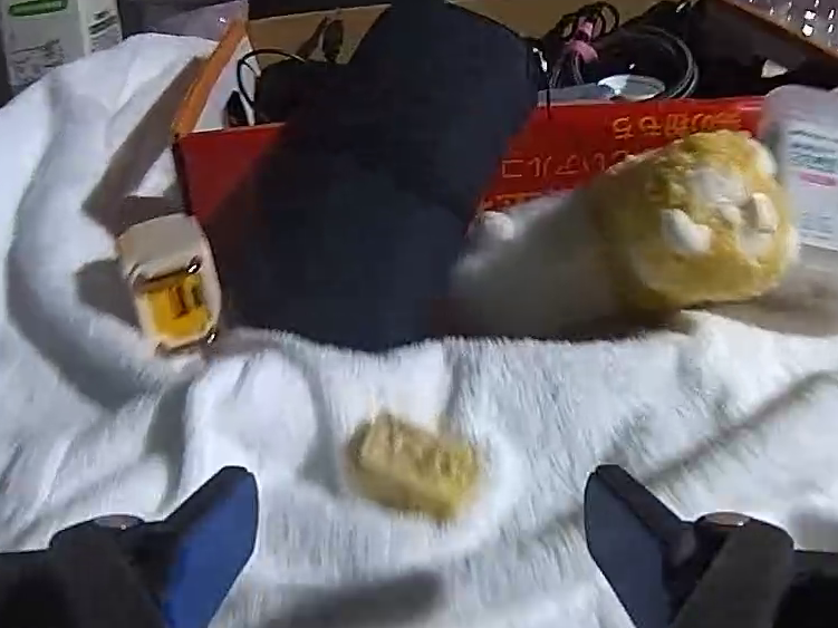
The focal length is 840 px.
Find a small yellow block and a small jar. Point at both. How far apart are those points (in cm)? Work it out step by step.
Small yellow block: pixel (415, 465), depth ≈ 22.9 cm
Small jar: pixel (173, 283), depth ≈ 29.3 cm
Gap in the image plane ≈ 10.2 cm
Depth gap = 29.3 − 22.9 = 6.4 cm
Total distance = √(gap in the image plane² + depth gap²) = √(10.2² + 6.4²) = 12.0 cm
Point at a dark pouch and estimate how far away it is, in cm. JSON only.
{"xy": [385, 177], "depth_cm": 28.5}
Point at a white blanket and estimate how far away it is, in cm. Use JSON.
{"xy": [820, 423], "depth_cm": 21.7}
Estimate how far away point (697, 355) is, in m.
0.26
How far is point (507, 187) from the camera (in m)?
0.34
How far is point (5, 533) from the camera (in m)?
0.20
